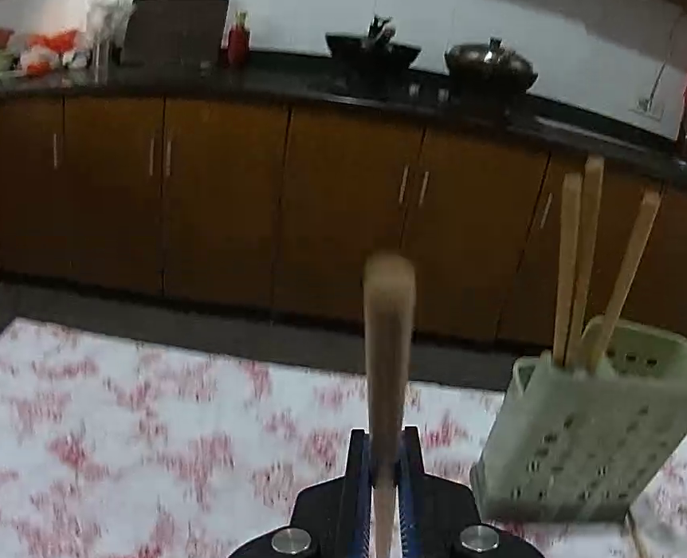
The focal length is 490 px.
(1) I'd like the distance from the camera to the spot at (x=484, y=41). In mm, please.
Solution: 1695
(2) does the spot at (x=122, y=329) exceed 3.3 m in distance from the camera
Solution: No.
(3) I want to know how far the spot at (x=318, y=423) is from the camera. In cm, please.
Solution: 38.2
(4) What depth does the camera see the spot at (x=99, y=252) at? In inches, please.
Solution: 61.1
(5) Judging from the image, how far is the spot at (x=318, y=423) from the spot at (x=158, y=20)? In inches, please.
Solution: 73.6
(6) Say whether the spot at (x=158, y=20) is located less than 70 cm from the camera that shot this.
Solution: No.
